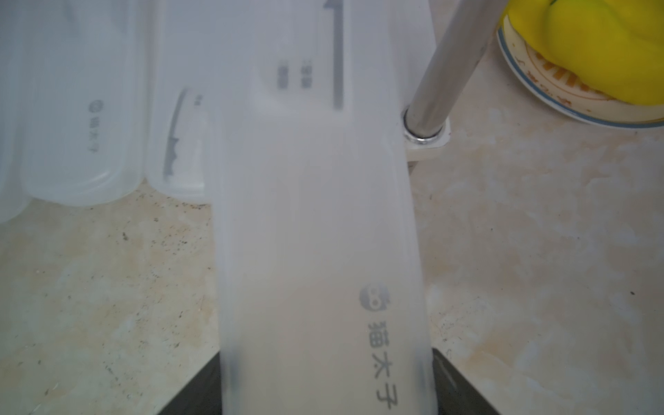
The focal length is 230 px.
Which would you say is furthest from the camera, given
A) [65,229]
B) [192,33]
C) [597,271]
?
[65,229]

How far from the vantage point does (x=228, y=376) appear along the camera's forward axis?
0.255ft

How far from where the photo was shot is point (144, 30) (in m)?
0.183

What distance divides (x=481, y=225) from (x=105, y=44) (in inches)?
13.35

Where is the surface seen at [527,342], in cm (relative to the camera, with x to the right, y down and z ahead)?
(16.0, 9.3, 18.7)

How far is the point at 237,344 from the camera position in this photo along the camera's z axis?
82 mm

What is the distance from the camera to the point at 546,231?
0.663ft

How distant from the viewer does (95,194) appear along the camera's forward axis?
158mm

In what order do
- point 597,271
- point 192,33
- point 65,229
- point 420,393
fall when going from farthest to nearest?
point 65,229 > point 597,271 > point 192,33 > point 420,393

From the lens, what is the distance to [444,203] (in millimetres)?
212

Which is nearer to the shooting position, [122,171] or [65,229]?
[122,171]

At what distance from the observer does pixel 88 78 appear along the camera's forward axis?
0.585ft

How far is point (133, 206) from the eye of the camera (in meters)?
0.233

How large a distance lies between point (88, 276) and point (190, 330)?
0.378 feet

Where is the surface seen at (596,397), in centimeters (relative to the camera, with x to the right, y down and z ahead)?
(20.5, 12.8, 17.7)

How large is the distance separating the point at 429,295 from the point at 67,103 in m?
0.318

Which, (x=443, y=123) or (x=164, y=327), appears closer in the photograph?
(x=443, y=123)

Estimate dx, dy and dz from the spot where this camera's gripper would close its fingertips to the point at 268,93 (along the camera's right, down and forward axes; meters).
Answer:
(-0.028, -0.103, 0.011)

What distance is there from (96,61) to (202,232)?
5.76 inches

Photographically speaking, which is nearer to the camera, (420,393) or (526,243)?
(420,393)

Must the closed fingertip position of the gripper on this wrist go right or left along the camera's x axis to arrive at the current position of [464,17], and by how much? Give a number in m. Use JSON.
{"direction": "right", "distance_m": 0.055}

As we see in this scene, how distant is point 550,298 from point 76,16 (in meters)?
0.446

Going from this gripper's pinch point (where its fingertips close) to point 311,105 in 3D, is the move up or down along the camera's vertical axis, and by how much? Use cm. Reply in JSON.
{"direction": "up", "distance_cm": 9.7}

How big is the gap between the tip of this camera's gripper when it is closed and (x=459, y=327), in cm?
14.8

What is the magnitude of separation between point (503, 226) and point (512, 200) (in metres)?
0.024

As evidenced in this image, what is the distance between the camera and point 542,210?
0.206 meters

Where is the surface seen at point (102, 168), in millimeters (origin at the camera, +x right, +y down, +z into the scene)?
(-158, -32, 162)
